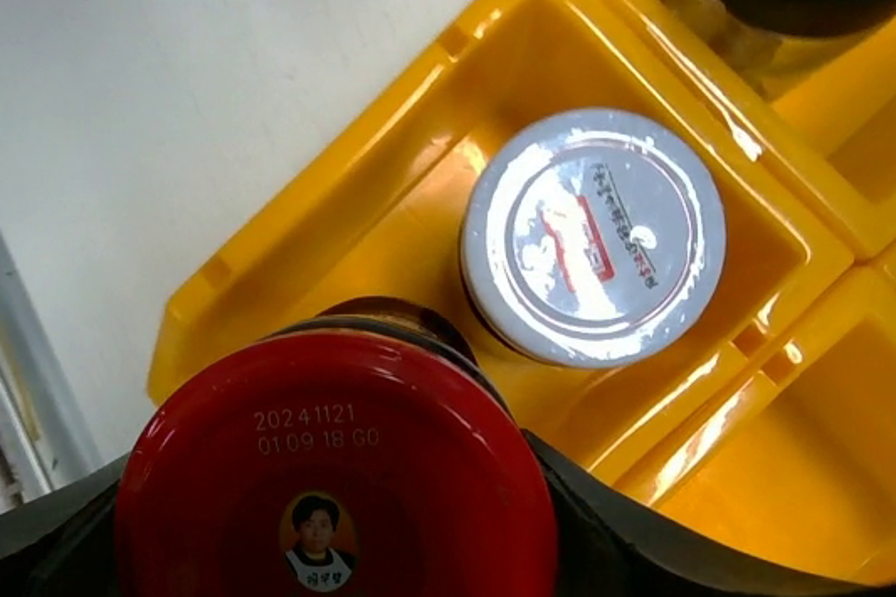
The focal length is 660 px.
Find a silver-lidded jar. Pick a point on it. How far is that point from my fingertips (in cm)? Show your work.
Where the fingertips would meet: at (352, 441), depth ≈ 14.9 cm
Silver-lidded jar: at (594, 232), depth ≈ 15.2 cm
Ahead = object depth − fingertip depth = 15.2 − 14.9 = 0.3 cm
Right of the fingertips ≈ 5.6 cm
Down from the fingertips ≈ -4.8 cm
Straight-line distance = √(ahead² + right² + down²) = √(0.3² + 5.6² + (-4.8)²) = 7.4 cm
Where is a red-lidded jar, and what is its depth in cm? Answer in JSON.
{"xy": [337, 547], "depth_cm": 9.3}
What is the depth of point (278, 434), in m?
0.091
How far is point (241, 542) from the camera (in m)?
0.094
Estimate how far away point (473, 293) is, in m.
0.156
